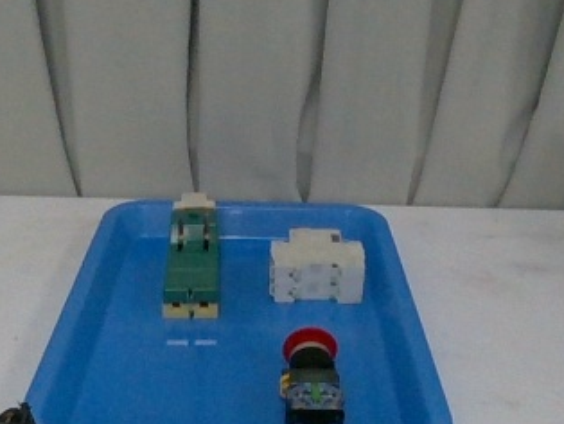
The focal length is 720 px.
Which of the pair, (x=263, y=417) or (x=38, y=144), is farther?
(x=38, y=144)

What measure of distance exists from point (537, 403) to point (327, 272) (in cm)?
18.7

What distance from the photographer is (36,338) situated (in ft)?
1.776

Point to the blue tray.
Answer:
[128,397]

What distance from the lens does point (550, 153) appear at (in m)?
0.732

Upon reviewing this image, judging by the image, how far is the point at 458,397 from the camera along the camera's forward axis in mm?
504

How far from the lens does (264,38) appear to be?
668 millimetres

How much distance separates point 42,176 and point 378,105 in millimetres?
349

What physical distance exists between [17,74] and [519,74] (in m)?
0.477

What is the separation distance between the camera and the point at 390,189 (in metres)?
0.761

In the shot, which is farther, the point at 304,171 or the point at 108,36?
the point at 304,171

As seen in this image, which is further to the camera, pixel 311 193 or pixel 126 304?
pixel 311 193

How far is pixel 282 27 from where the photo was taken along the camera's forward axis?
0.662 m

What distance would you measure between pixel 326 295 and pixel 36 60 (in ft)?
1.144

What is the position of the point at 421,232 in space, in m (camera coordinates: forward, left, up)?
(0.723, -0.138, -0.022)

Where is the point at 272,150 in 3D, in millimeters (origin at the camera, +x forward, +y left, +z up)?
(728, 10, 61)

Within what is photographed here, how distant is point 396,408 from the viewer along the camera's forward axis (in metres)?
0.485

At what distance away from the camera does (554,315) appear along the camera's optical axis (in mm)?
606
